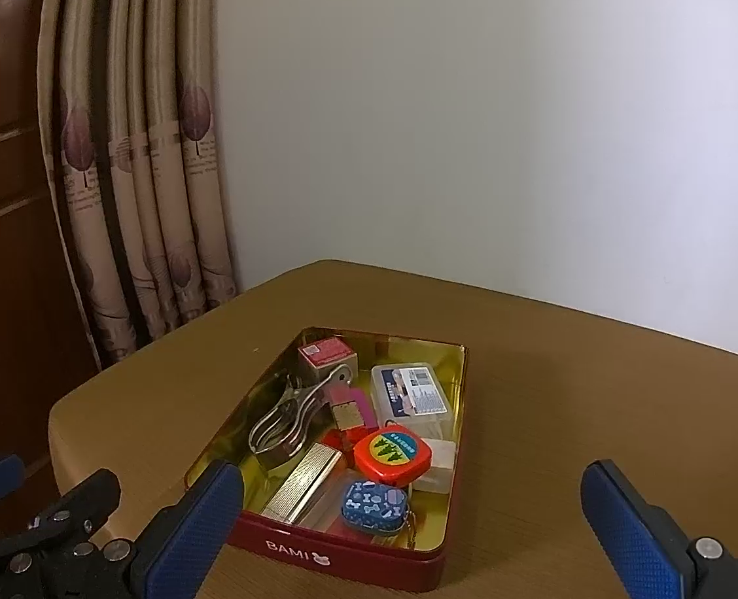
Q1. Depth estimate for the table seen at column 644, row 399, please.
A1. 35.5 cm.

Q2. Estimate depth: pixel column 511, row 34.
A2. Roughly 46.2 cm.

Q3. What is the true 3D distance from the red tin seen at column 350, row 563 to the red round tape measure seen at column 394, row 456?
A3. My estimate is 7.8 cm.

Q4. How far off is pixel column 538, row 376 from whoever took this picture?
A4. I'd say 40.9 cm.

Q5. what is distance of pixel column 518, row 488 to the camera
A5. Roughly 27.2 cm from the viewpoint.

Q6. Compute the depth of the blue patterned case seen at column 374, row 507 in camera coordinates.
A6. I'd estimate 21.5 cm.

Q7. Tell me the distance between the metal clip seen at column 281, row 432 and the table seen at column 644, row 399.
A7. The distance is about 37.1 cm.

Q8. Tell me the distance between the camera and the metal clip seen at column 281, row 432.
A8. That's 30.9 cm.

